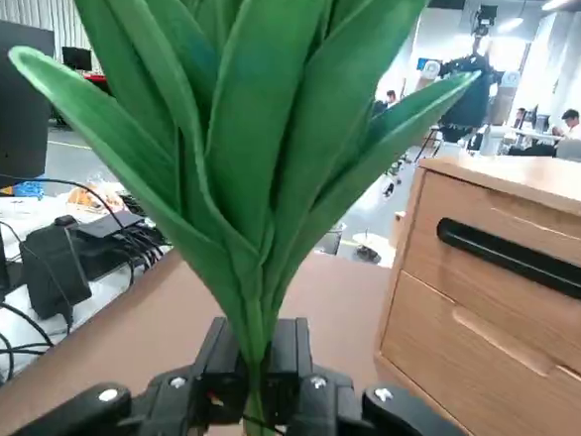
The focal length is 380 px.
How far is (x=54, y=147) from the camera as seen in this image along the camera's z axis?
14.138 feet

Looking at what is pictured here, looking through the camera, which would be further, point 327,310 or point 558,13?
point 558,13

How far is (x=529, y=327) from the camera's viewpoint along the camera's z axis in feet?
1.36

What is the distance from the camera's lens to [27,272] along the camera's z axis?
64.8cm

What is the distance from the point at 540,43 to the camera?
5538mm

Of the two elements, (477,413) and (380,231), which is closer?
(477,413)

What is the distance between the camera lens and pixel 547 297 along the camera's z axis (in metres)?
0.40

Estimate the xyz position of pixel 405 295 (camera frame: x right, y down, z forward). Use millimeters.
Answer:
(166, 113, 559)

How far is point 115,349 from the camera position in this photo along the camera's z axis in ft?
1.84

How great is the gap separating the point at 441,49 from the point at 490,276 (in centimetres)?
605.5

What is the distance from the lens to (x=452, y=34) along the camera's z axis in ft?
18.14

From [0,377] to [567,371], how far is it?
0.66 m

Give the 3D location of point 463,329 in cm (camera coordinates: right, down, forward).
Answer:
(21.7, 14.1, 48.3)

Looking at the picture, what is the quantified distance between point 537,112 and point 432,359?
6564 millimetres

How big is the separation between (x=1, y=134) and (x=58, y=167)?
3.19 meters

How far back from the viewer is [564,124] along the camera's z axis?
5.64 metres

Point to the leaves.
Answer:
[244, 175]
